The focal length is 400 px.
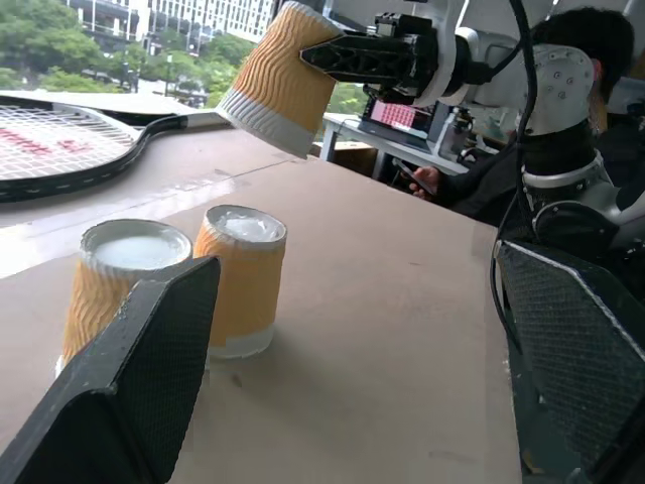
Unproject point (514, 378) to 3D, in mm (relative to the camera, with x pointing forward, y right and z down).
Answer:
(317, 151, 109)

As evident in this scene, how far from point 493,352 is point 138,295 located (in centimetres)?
33.7

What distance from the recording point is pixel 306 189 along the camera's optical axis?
22.91 inches

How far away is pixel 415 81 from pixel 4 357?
0.317 m

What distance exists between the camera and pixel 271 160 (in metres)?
0.649

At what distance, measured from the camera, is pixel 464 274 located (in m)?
0.467

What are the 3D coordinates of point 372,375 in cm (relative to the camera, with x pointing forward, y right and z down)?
(28.0, 3.3, 9.3)

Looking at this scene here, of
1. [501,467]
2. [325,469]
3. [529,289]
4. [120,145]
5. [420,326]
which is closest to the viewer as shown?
[529,289]

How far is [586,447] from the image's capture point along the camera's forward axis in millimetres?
67

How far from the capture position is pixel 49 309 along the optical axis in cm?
24.6

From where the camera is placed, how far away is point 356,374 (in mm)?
276

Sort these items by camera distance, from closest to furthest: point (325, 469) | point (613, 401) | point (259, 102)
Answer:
point (613, 401), point (325, 469), point (259, 102)

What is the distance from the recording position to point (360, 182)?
69.0cm

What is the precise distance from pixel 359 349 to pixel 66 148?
38.4cm

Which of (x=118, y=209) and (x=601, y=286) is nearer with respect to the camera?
(x=601, y=286)

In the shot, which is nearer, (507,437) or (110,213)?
(507,437)

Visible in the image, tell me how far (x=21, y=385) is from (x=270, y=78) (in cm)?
23.8

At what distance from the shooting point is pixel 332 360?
28.2 cm

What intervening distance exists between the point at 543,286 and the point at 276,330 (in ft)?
0.767

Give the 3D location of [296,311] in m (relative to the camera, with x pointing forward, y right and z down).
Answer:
(0.321, -0.022, 0.055)

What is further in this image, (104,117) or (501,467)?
(104,117)

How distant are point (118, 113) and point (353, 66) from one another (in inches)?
16.69

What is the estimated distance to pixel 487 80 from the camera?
0.322m
